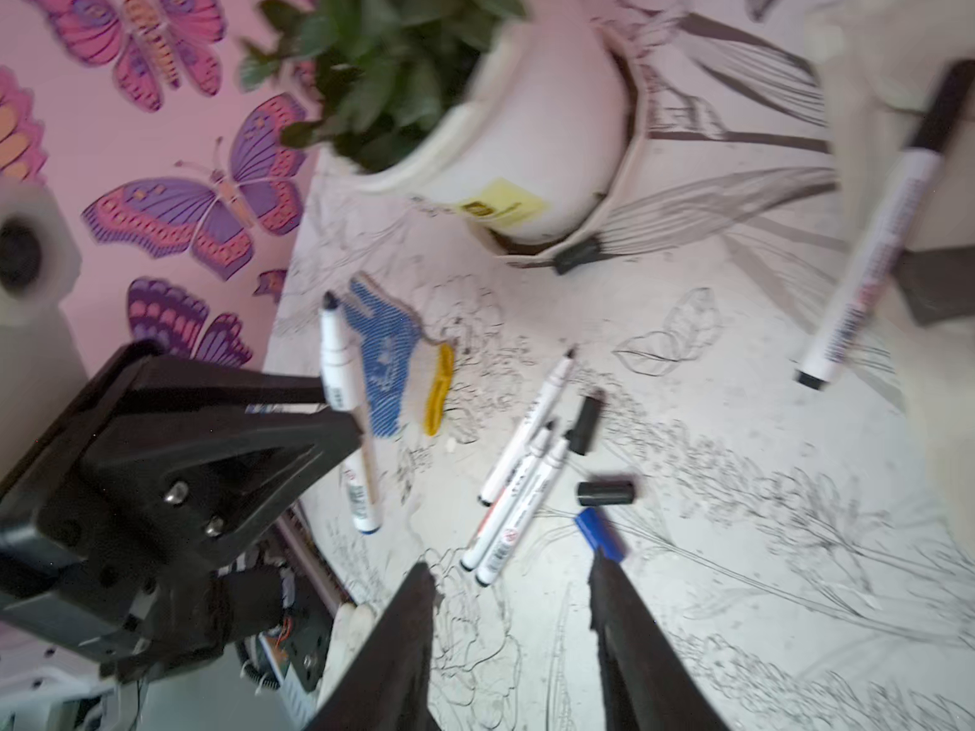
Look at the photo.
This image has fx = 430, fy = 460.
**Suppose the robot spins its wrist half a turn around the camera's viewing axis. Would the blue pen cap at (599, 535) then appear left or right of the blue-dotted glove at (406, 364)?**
left

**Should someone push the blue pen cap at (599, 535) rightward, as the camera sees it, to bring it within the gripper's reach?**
no

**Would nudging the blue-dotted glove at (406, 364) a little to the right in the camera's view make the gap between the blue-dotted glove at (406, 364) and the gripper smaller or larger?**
smaller

